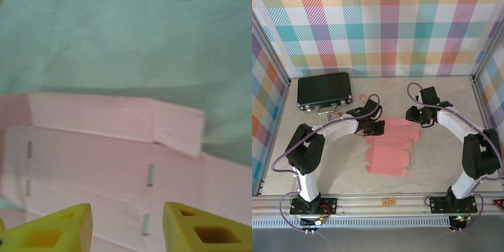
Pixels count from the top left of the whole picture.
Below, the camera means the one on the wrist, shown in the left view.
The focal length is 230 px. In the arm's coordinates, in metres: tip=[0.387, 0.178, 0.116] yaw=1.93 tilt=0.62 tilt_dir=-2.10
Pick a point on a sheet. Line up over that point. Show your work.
Sheet: pixel (91, 114)
Spot straight below the gripper: (177, 173)
Gap right in the picture: about -0.082 m
Gap up in the picture: about 0.053 m
Picture right, in the arm's axes = (cos(yaw), sin(yaw)) = (cos(1.93), sin(1.93)) = (-0.352, 0.936)
Picture up, in the arm's axes = (-sin(yaw), cos(yaw)) = (-0.936, -0.352)
Move = gap right * picture right + gap up * picture up = -0.082 * (-0.352, 0.936) + 0.053 * (-0.936, -0.352) = (-0.021, -0.095) m
Goal = tip + move = (0.387, 0.178) + (-0.021, -0.095) = (0.366, 0.083) m
Length of the move = sqrt((-0.021)^2 + (-0.095)^2) = 0.097 m
Lined up before moving (within 0.02 m)? 0.097 >= 0.02, so no
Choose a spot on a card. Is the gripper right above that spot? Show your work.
Card: pixel (91, 158)
Spot straight below the gripper: (177, 173)
Gap right in the picture: about -0.084 m
Gap up in the picture: about 0.009 m
Picture right, in the arm's axes = (cos(yaw), sin(yaw)) = (cos(1.93), sin(1.93)) = (-0.352, 0.936)
Picture up, in the arm's axes = (-sin(yaw), cos(yaw)) = (-0.936, -0.352)
Move = gap right * picture right + gap up * picture up = -0.084 * (-0.352, 0.936) + 0.009 * (-0.936, -0.352) = (0.021, -0.082) m
Goal = tip + move = (0.387, 0.178) + (0.021, -0.082) = (0.408, 0.096) m
Length of the move = sqrt(0.021^2 + (-0.082)^2) = 0.085 m
Lined up (within 0.02 m)? 0.085 >= 0.02, so no
